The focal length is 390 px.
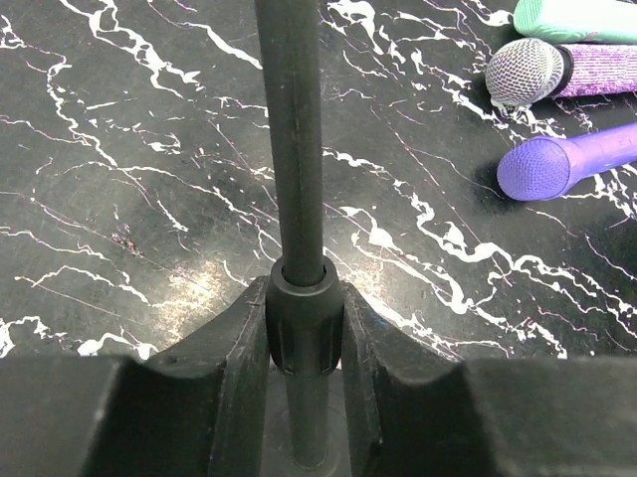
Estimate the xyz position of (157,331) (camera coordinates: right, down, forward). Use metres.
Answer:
(-0.094, 0.055, 0.238)

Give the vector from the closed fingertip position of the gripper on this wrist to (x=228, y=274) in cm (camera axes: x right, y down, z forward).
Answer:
(-5.2, 0.3, 10.5)

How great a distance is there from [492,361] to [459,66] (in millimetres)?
357

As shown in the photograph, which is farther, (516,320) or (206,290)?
(516,320)

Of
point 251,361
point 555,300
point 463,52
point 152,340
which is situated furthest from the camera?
point 463,52

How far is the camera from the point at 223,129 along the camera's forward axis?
27.2cm

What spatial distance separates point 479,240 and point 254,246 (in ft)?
0.575

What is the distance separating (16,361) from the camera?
1.32 inches

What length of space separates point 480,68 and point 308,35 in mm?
325

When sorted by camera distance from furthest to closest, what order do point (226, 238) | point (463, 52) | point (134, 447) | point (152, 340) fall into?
point (463, 52) → point (226, 238) → point (152, 340) → point (134, 447)

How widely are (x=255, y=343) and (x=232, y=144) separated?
8.12 inches

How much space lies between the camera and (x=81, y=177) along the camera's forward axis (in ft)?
0.799

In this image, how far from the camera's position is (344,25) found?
0.312 meters

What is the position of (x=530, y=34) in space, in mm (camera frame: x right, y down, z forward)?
(192, -182, 337)

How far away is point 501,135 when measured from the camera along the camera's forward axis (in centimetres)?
32.9

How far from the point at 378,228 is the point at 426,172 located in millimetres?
63

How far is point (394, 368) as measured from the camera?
68mm

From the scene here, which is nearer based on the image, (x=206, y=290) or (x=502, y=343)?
(x=206, y=290)

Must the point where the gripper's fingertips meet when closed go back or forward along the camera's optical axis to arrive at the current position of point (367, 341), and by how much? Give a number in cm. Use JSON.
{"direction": "back", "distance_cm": 6.3}

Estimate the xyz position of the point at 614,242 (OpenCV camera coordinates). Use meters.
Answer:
(0.266, 0.001, 0.338)

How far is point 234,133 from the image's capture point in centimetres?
27.3

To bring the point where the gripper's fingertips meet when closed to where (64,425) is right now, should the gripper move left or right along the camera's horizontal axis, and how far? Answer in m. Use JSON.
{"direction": "left", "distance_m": 0.018}

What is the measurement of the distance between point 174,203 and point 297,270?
0.561 feet

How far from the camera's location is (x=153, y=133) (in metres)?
0.259

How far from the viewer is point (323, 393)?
142 mm

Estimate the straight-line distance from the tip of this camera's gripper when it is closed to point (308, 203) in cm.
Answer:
6.0

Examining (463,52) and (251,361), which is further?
(463,52)
